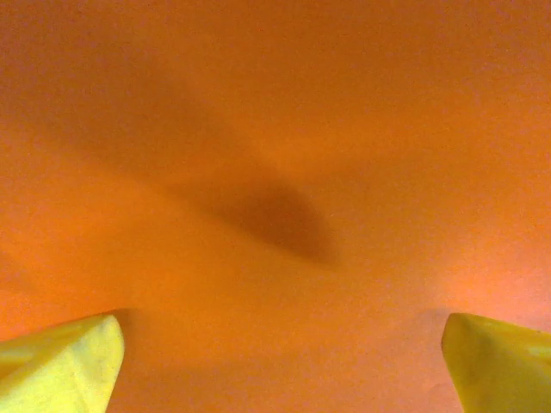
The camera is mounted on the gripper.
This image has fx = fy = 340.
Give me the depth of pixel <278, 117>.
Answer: ~8.0 cm
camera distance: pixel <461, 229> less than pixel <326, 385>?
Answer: yep
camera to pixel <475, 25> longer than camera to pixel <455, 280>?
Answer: nope
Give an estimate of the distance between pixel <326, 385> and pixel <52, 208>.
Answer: ~9.9 cm
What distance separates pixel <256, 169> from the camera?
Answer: ~8.5 cm
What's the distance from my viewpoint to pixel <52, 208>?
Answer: ~8.8 cm
